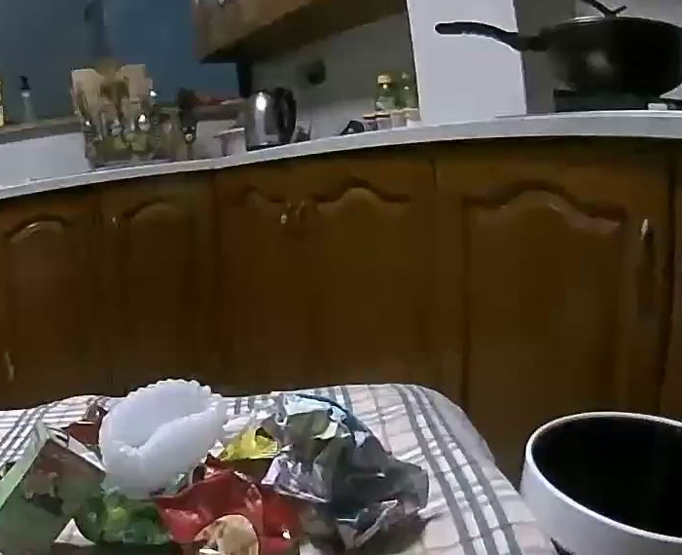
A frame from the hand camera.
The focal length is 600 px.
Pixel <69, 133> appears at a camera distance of 6 ft.
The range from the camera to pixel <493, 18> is 4 ft.
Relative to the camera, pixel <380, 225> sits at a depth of 4 ft.
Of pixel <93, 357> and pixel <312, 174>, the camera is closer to pixel <312, 174>.
